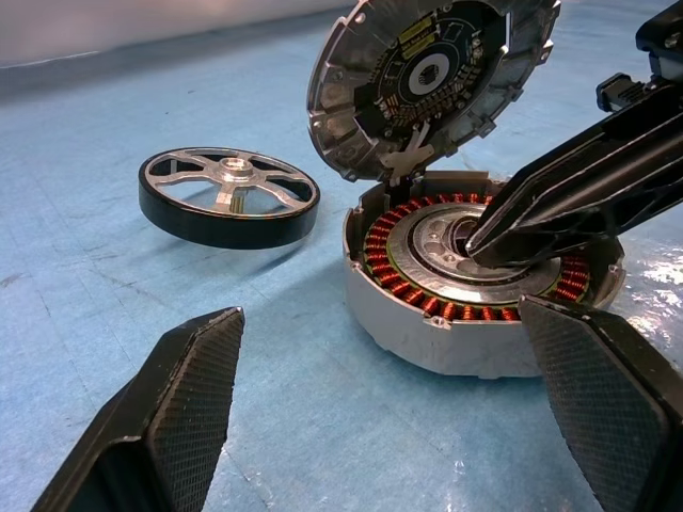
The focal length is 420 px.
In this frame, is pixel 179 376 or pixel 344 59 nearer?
pixel 179 376

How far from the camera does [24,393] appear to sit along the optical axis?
13.6cm

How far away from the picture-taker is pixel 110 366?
145 millimetres

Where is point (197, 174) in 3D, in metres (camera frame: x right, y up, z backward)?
(-0.065, 0.039, -0.190)

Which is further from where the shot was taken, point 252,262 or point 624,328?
point 252,262

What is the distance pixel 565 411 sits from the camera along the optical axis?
0.282 feet

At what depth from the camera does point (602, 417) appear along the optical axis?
0.237 ft

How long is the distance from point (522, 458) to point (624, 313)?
80 millimetres

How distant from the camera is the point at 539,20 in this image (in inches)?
5.39

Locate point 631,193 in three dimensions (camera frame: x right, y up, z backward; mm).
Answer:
(80, 18, -114)

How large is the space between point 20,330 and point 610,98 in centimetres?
23.4

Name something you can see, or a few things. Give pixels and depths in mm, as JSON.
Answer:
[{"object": "lid", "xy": [427, 79], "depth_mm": 142}, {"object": "spoked rotor", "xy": [231, 197], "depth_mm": 181}]

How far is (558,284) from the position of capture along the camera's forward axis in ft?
0.432

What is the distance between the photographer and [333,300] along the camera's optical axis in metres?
0.170

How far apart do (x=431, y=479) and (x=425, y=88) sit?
0.406 feet

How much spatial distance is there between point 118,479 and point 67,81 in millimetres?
421

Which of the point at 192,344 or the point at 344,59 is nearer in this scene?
the point at 192,344

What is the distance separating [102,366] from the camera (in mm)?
145
